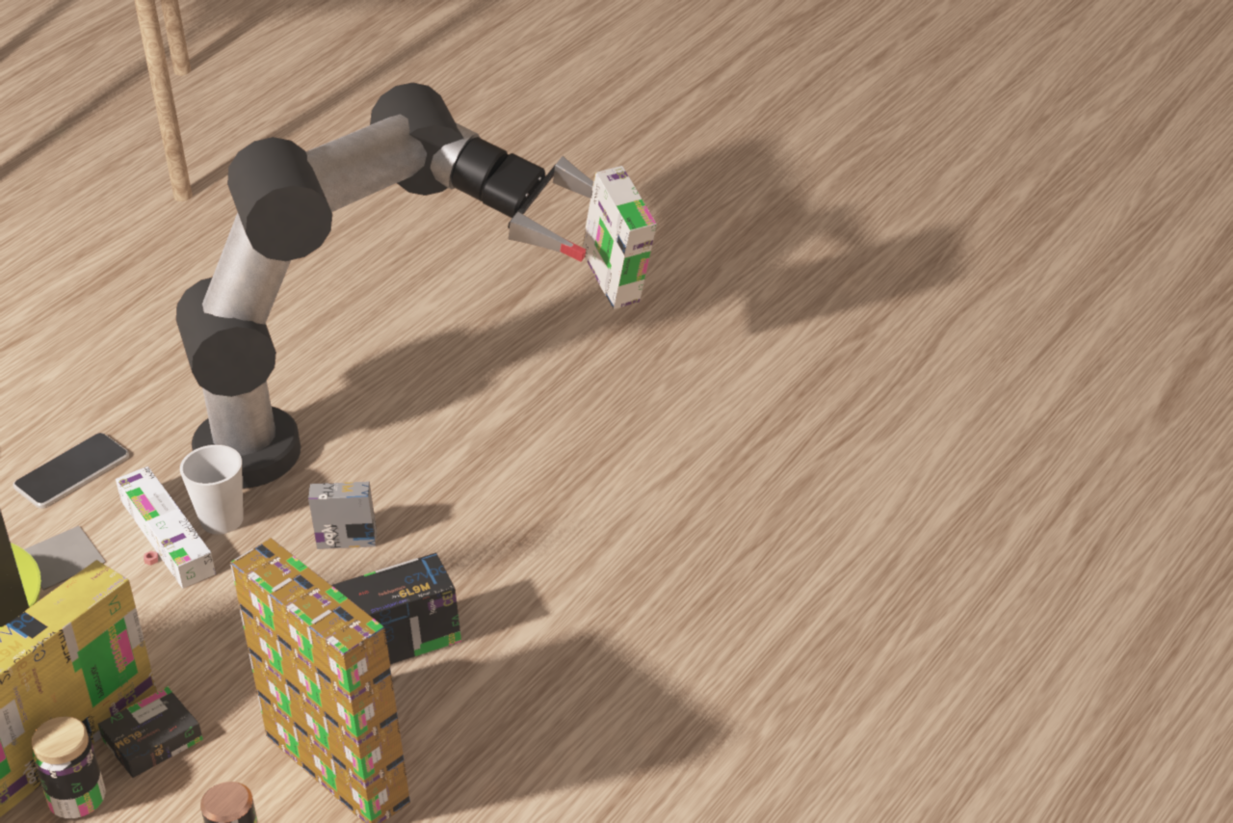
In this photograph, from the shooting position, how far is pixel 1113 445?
275.3cm

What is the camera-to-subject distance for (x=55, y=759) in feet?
7.459

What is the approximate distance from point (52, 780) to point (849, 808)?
85.4 centimetres

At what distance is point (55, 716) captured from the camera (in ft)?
7.711

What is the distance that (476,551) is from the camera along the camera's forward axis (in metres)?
2.642

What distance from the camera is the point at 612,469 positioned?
275.1 centimetres

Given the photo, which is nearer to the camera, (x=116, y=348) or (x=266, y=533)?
(x=266, y=533)

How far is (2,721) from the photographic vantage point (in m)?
2.285

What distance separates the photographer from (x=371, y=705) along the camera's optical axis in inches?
86.92

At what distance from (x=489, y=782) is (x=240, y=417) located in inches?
24.75

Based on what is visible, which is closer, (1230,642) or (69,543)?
(1230,642)

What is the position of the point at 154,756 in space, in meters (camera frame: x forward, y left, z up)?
(2.383, 0.513, -0.384)

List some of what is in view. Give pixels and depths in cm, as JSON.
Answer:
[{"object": "phone", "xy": [70, 470], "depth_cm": 277.6}, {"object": "tile", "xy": [63, 556], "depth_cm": 265.9}]

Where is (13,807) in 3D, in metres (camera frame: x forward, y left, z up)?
(2.352, 0.662, -0.434)

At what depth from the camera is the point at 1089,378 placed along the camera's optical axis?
2.860 metres

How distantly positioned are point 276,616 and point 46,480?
2.214 feet

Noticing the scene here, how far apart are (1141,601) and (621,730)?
2.107 ft

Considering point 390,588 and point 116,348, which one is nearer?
point 390,588
